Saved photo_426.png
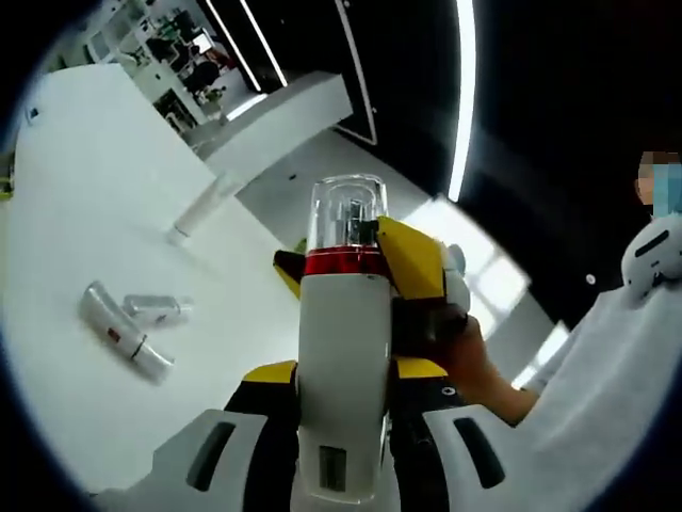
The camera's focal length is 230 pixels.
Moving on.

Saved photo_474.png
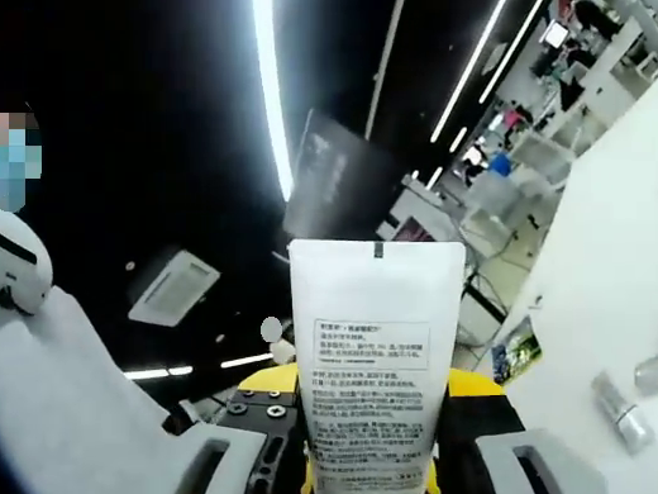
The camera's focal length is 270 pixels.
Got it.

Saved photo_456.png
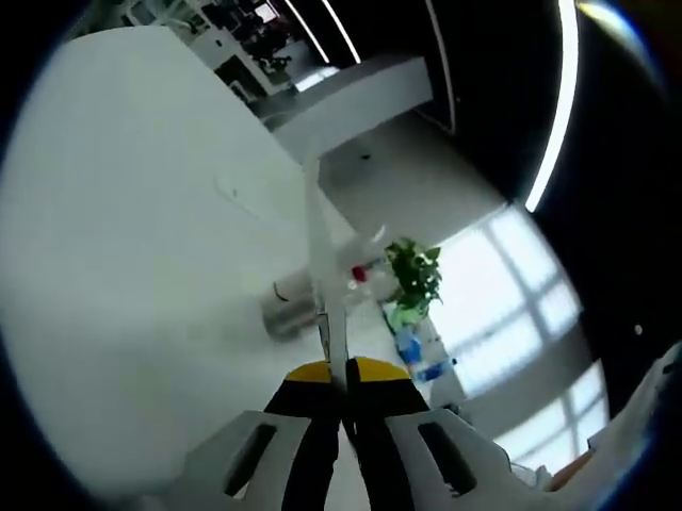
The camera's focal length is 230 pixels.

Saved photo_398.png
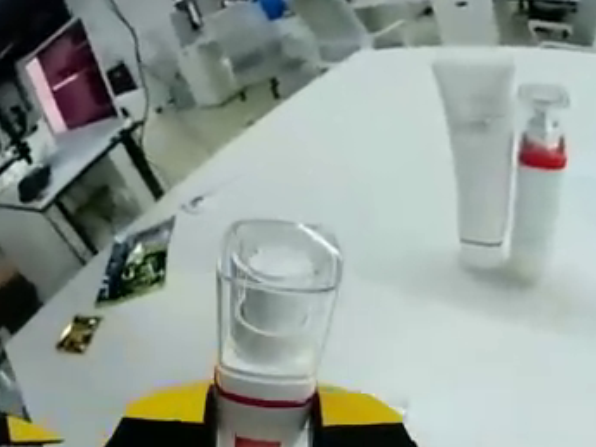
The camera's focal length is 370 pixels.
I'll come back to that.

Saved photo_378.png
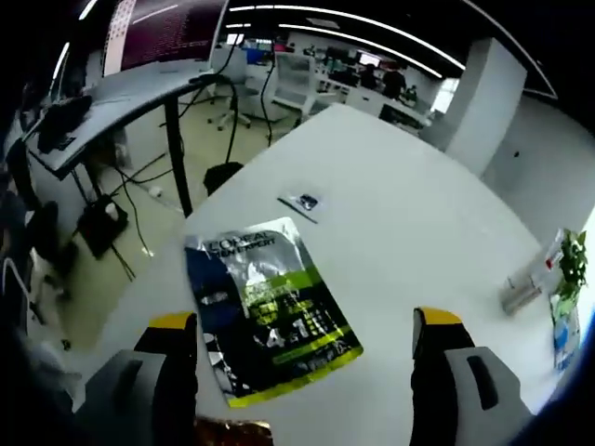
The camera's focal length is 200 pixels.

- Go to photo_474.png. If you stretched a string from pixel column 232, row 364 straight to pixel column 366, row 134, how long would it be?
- approximately 4.90 m
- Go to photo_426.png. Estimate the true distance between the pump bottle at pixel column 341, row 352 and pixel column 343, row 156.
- approximately 3.82 m
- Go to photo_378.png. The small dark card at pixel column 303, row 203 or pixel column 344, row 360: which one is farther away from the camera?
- the small dark card at pixel column 303, row 203
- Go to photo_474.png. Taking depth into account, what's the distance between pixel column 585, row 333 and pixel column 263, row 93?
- approximately 2.17 m
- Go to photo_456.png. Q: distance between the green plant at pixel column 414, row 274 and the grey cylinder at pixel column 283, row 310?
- approximately 0.81 m
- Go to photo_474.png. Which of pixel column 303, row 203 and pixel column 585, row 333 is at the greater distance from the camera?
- pixel column 303, row 203
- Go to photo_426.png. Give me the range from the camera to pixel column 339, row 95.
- approximately 2.65 m
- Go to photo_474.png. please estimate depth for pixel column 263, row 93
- approximately 1.75 m
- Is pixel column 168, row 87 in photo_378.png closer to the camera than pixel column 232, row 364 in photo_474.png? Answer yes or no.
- yes
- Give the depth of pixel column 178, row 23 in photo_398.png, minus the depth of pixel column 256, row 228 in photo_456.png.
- 3.02 m
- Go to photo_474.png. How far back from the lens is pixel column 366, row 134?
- approximately 3.62 m
